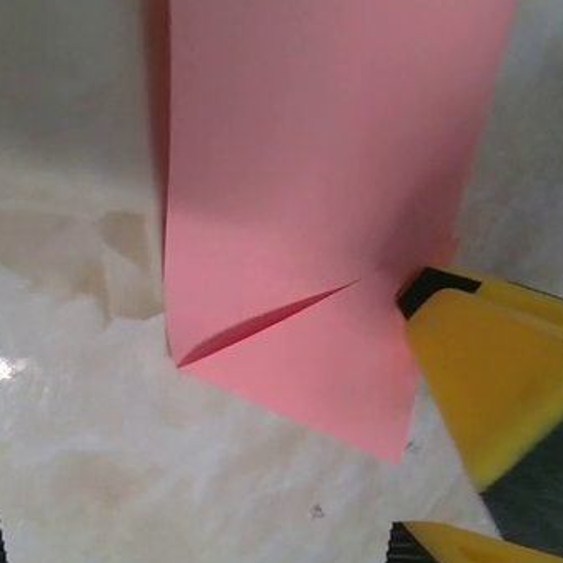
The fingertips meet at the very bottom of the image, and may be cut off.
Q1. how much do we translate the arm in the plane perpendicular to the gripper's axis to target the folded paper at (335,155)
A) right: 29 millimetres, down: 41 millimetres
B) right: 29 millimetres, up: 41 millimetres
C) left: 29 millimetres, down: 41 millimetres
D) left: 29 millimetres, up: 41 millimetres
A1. B)

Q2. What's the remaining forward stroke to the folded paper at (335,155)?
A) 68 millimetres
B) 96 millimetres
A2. A)

